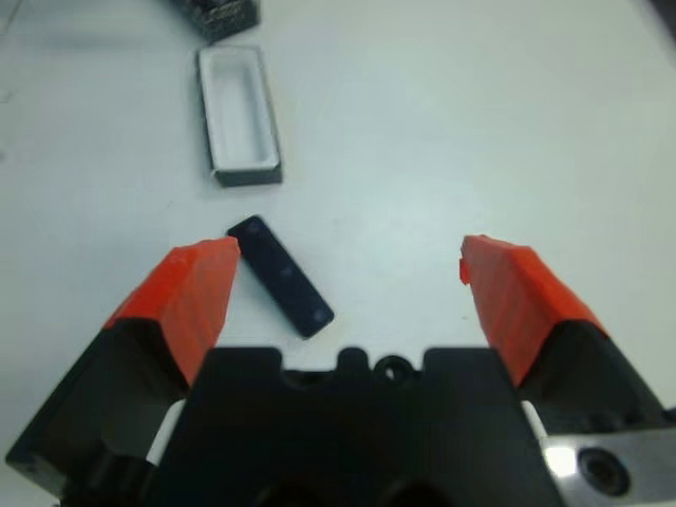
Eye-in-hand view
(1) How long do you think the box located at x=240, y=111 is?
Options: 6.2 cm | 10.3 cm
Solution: 10.3 cm
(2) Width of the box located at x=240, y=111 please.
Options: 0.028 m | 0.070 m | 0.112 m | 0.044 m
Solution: 0.044 m
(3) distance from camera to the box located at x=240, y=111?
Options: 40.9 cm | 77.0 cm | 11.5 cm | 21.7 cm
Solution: 21.7 cm
